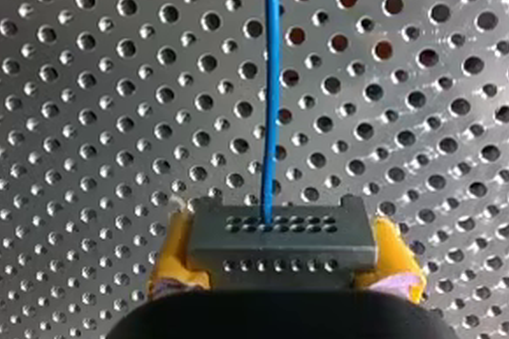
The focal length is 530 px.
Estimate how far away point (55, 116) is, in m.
0.277
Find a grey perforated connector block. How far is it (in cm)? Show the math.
Pixel: (301, 252)
Endpoints: (188, 245), (374, 241)
Apparent size = √((374 - 188)² + (245 - 241)²) = 186 px
Physical size ≈ 4.1 cm
Depth = focal length × physical size / apparent size = 530 × 4.1 / 186 = 11.7 cm
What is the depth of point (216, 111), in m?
0.263
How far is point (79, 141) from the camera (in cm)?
28.1
